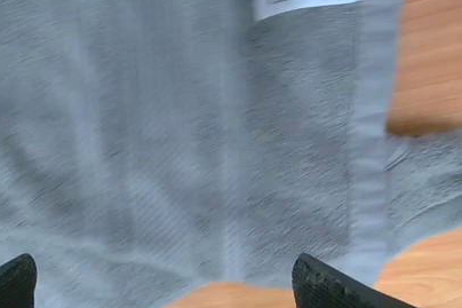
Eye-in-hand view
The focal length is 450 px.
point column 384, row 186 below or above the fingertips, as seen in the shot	above
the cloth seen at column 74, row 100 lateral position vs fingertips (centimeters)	left by 4.0
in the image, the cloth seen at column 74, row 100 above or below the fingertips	above
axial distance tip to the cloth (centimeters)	8.1
